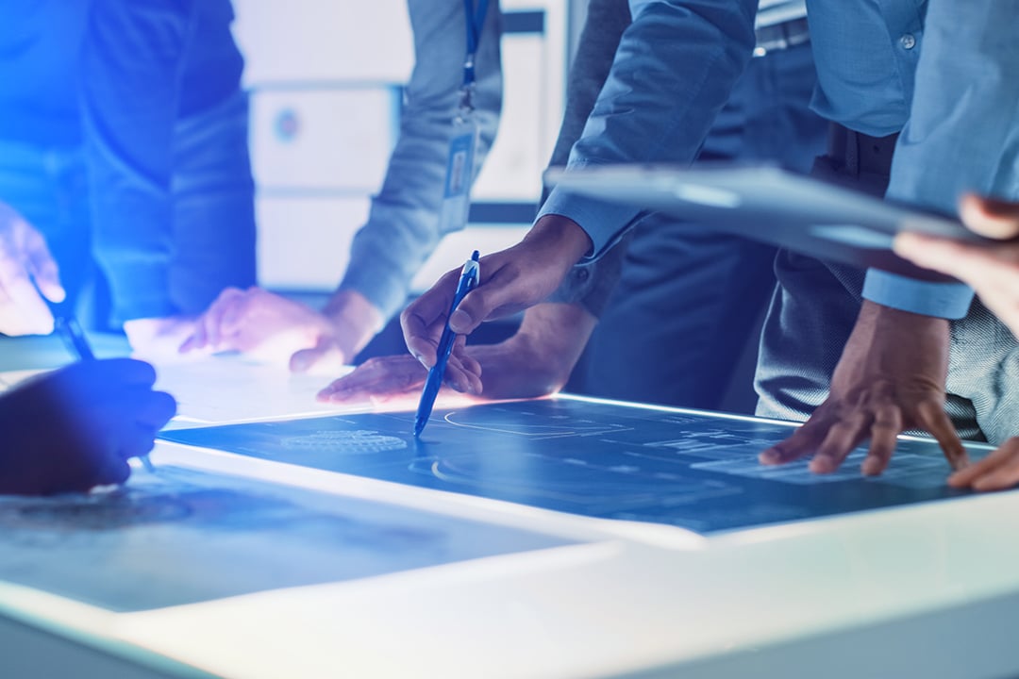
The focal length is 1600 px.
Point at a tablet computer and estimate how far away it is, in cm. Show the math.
Position in the image: (768, 208)
Edges: (548, 172), (985, 240)
Size in pixels = √((985 − 548)² + (240 − 172)²) = 442 px
Real size ≈ 21.8 cm
Distance from the camera = focal length × real size / size in pixels = 1600 × 21.8 / 442 = 78.9 cm
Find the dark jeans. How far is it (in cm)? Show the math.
Position in the image: (702, 265)
Edges: (641, 399), (806, 45)
Size in pixels = √((806 − 641)² + (399 − 45)²) = 391 px
Real size ≈ 42.8 cm
Distance from the camera = focal length × real size / size in pixels = 1600 × 42.8 / 391 = 175.1 cm
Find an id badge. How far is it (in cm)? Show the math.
Position in the image: (459, 175)
Edges: (450, 231), (468, 115)
Size in pixels = √((468 − 450)² + (231 − 115)²) = 117 px
Real size ≈ 11.6 cm
Distance from the camera = focal length × real size / size in pixels = 1600 × 11.6 / 117 = 158.6 cm
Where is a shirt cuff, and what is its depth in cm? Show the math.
Position in the image: (918, 294)
Edges: (863, 284), (969, 305)
Size in pixels = √((969 − 863)² + (305 − 284)²) = 108 px
Real size ≈ 7.2 cm
Distance from the camera = focal length × real size / size in pixels = 1600 × 7.2 / 108 = 106.7 cm
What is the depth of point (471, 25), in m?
1.661
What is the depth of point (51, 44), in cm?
196.0
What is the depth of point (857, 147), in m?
1.341
